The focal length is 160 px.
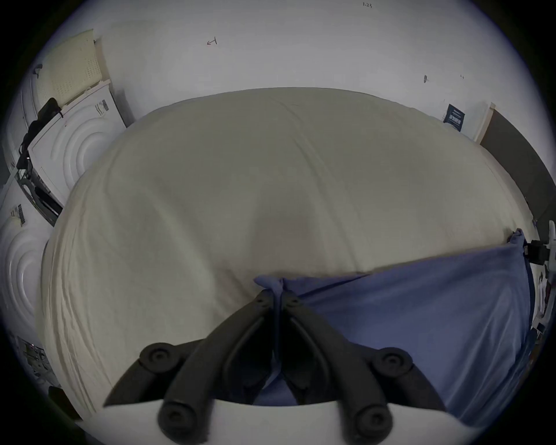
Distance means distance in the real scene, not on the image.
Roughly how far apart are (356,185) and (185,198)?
0.181m

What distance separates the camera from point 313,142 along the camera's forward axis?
20.5 cm

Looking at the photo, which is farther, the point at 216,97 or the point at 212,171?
the point at 216,97

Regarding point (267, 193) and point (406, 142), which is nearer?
point (267, 193)

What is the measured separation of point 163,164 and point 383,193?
12.00 inches

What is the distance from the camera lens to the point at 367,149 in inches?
7.76

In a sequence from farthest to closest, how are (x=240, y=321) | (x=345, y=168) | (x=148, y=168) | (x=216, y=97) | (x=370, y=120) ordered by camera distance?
(x=216, y=97) > (x=370, y=120) > (x=148, y=168) > (x=345, y=168) > (x=240, y=321)

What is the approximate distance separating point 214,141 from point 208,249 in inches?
7.40

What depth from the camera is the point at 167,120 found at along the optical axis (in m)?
0.376

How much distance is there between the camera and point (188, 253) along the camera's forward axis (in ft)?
0.404

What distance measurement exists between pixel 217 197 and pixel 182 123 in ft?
1.083

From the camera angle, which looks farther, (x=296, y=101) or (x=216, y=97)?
(x=216, y=97)

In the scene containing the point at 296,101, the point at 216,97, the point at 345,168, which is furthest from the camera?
the point at 216,97

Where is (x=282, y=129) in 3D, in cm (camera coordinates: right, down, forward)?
(0.6, -14.7, 23.3)

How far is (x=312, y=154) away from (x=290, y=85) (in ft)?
2.031

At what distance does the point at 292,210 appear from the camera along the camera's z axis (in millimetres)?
141

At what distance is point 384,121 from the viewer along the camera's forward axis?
0.281 metres

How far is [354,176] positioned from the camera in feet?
0.535

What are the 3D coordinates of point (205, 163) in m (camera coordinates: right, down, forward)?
(-0.094, -0.077, 0.191)

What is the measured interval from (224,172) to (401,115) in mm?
547

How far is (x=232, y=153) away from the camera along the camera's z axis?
0.654 feet

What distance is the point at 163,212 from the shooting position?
15.0cm

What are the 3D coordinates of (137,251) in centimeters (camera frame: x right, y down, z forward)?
(-14.5, 2.9, 12.6)
